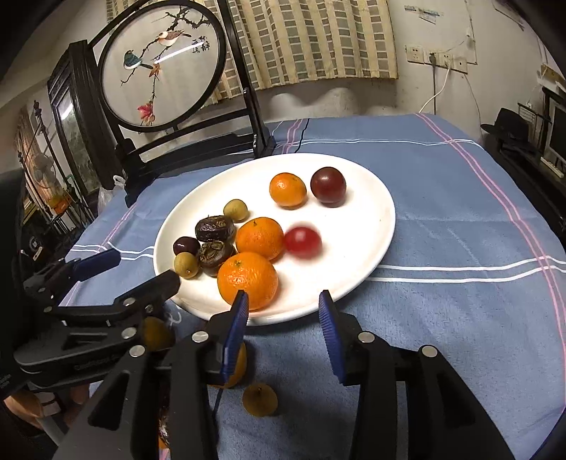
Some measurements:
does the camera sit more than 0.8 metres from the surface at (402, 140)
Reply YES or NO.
NO
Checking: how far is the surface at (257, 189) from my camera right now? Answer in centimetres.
approx. 29.6 centimetres
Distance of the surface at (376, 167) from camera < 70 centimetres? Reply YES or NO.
YES
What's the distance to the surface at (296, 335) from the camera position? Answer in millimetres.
approx. 151 millimetres
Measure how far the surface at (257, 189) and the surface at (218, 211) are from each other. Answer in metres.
approx. 0.062 metres
